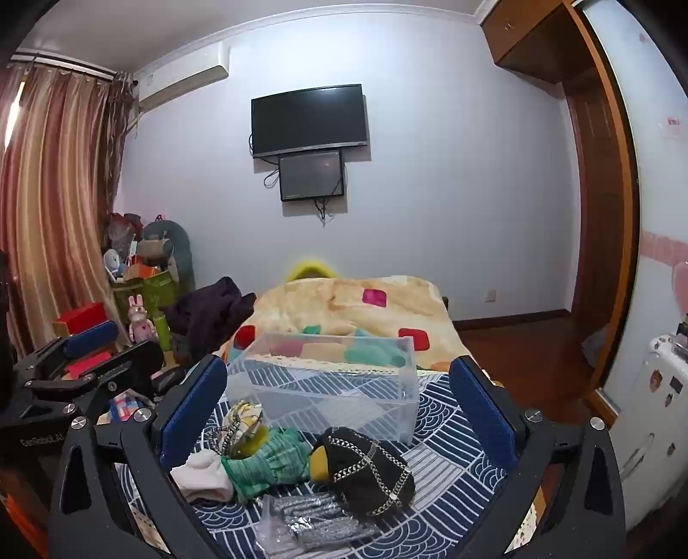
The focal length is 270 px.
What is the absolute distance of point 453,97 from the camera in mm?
1337

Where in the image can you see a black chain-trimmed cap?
(369, 466)

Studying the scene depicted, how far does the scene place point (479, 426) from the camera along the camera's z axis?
0.08 metres

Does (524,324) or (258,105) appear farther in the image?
(524,324)

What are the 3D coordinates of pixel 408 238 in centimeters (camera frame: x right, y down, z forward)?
(46.9, -30.6, 165.1)

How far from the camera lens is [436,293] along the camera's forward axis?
0.96 m

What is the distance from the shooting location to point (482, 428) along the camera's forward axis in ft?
0.26

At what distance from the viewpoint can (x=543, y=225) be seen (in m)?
1.53

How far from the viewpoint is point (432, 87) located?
1331 millimetres

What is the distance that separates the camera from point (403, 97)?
54.19 inches

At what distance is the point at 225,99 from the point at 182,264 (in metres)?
1.24

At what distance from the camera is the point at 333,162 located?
1.48m

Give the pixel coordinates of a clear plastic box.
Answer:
[326,382]

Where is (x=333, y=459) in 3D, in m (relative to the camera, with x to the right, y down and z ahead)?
(-0.003, 0.159, 0.207)

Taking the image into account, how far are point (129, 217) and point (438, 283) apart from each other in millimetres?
2357

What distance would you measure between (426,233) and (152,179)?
210.5cm

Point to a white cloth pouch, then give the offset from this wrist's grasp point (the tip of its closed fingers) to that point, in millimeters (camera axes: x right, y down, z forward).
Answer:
[201, 475], offset (-142, 164, 71)

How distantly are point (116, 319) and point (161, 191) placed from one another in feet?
3.37

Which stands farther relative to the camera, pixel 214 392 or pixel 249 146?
pixel 249 146

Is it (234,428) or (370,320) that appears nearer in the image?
(234,428)
